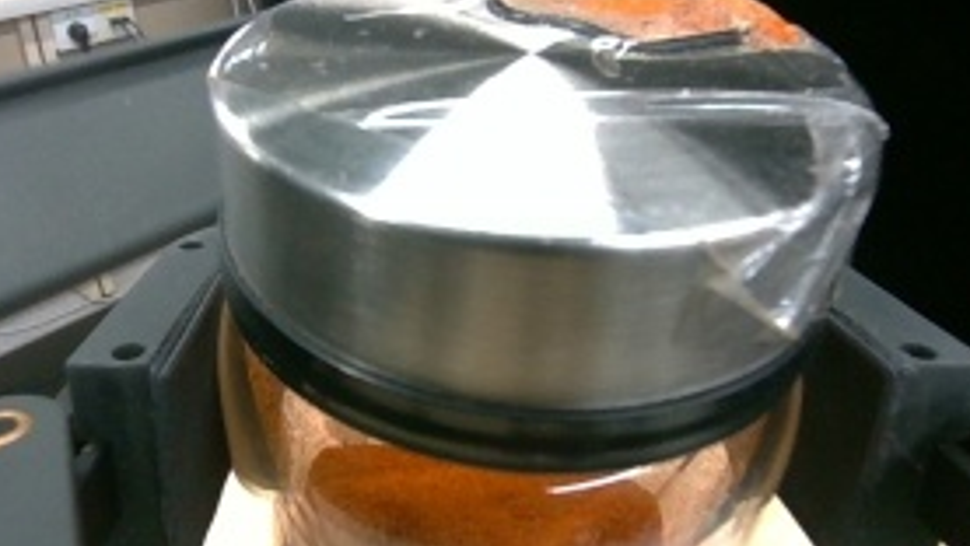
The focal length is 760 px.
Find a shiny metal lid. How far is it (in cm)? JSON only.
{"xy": [548, 201], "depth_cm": 5.7}
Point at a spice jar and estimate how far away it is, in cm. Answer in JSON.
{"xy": [551, 155], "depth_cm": 6.0}
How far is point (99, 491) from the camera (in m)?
0.071
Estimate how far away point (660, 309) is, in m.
0.058
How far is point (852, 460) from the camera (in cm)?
7.8
